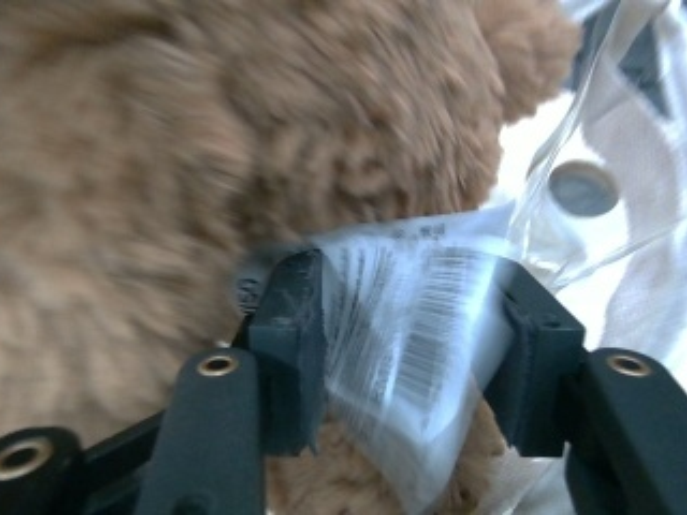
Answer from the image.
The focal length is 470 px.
How far away from the viewer does the surface at (x=241, y=239) sit?
The distance from the camera to the surface at (x=241, y=239) comes out to 0.092 m.

What is the distance between the surface at (x=18, y=48) and the surface at (x=112, y=54), measured point to point?
The straight-line distance between the surface at (x=18, y=48) and the surface at (x=112, y=54) is 0.031 m.

What distance is the surface at (x=112, y=54) from the camera at?
Relative to the camera, the surface at (x=112, y=54) sits at a depth of 0.079 m.

